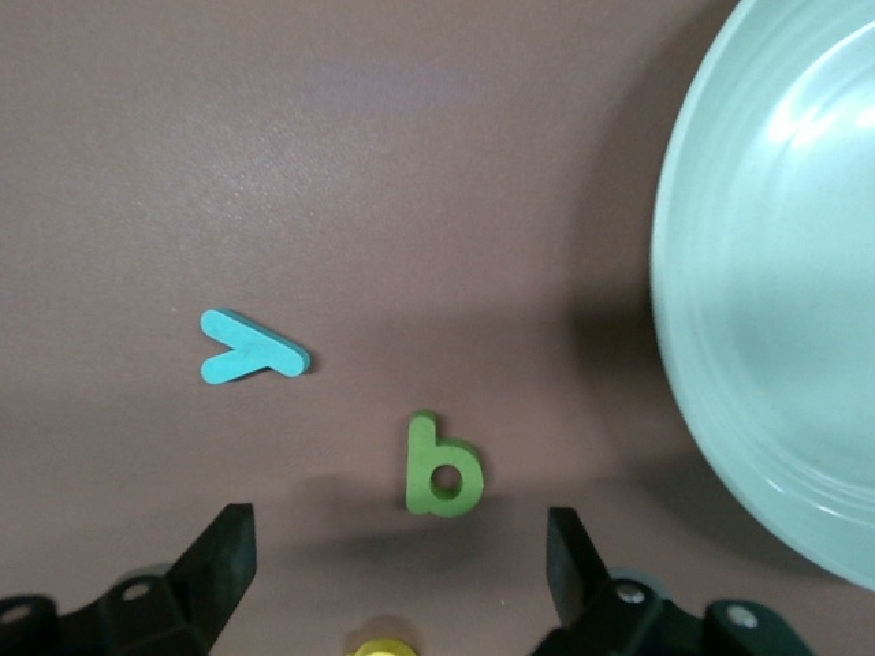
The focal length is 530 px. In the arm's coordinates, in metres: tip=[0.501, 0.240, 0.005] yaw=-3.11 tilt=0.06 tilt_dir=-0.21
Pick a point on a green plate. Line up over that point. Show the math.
Green plate: pixel (781, 301)
Where the gripper would land: (408, 515)
Offset right in the picture ≈ 0.112 m
Offset up in the picture ≈ 0.067 m
Picture right, in the arm's axes = (cos(yaw), sin(yaw)) = (cos(-3.11), sin(-3.11)) = (-1.000, -0.032)
Picture up, in the arm's axes = (-sin(yaw), cos(yaw)) = (0.032, -1.000)
Move = offset right · picture right + offset up · picture up = 0.112 · (-1.000, -0.032) + 0.067 · (0.032, -1.000) = (-0.110, -0.071) m
Goal = tip + move = (0.501, 0.240) + (-0.110, -0.071) = (0.391, 0.169) m
Distance to move = √((-0.110)² + (-0.071)²) = 0.131 m
Lined up already (within 0.02 m)? 0.131 ≥ 0.02, so no
